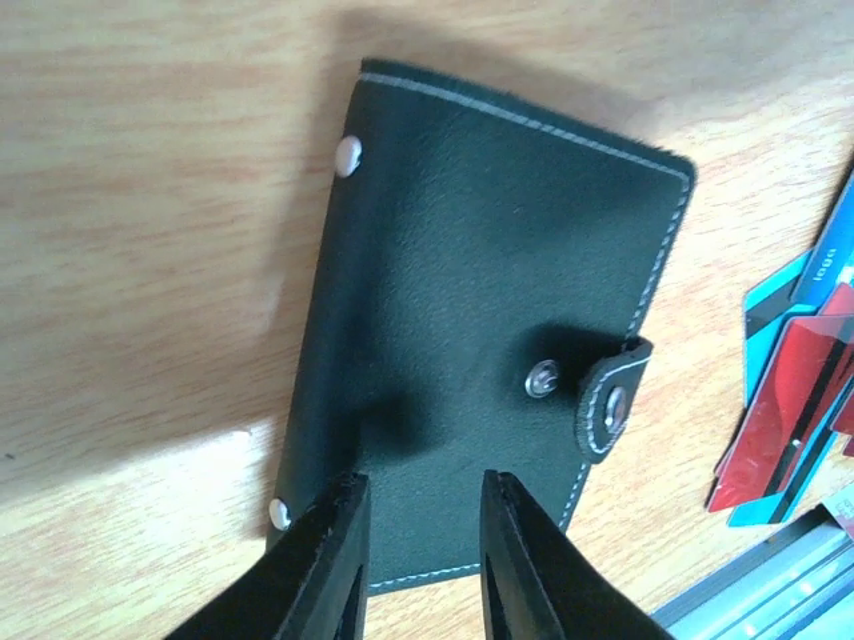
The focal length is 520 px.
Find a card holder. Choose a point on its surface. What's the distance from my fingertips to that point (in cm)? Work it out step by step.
Where the fingertips would meet: at (426, 501), depth ≈ 9.5 cm
Card holder: at (499, 234), depth ≈ 9.8 cm
Forward = object depth − fingertip depth = 9.8 − 9.5 = 0.3 cm
Right of the fingertips ≈ 1.4 cm
Down from the fingertips ≈ -4.9 cm
Distance = √(forward² + right² + down²) = √(0.3² + 1.4² + (-4.9)²) = 5.1 cm
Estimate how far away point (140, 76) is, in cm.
7.8
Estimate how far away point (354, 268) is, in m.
0.09
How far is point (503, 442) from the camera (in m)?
0.12
